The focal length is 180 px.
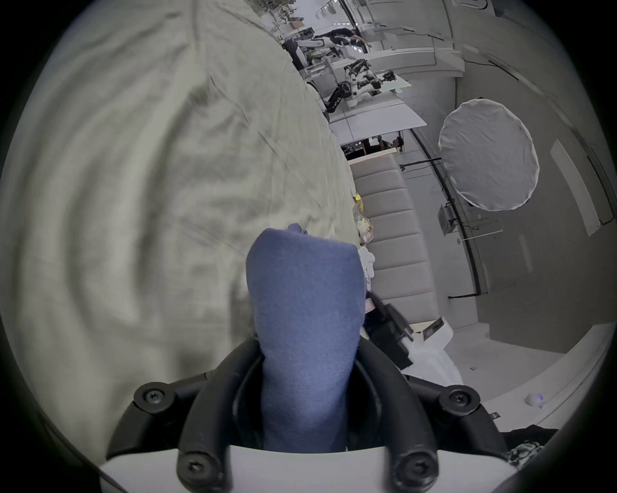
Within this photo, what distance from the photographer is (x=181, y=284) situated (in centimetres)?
9.2

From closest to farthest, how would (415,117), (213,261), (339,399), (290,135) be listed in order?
(339,399), (213,261), (290,135), (415,117)

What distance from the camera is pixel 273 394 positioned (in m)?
0.061

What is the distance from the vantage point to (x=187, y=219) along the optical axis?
104 millimetres

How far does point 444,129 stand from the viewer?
0.941 m

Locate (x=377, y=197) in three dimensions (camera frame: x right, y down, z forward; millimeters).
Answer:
(434, -311, 1073)

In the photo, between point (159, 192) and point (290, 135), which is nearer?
point (159, 192)

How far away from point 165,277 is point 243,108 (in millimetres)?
217

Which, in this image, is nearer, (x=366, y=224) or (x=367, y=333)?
(x=367, y=333)

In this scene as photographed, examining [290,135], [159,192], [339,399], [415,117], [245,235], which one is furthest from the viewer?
[415,117]

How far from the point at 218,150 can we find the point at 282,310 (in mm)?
150

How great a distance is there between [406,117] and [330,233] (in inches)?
123.80

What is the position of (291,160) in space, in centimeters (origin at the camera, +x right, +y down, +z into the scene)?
(-2.9, -14.5, 28.1)

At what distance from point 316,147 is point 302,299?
49.6 centimetres

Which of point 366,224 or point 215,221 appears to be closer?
point 215,221

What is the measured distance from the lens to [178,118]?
0.096 meters

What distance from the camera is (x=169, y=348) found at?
0.073m

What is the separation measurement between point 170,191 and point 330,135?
34.59 inches

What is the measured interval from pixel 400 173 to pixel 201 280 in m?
1.263

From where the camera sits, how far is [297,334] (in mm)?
62

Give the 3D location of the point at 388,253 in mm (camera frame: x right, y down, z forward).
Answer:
(443, 34, 949)

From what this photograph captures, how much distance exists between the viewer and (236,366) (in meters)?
0.063

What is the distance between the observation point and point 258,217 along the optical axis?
17.6 cm
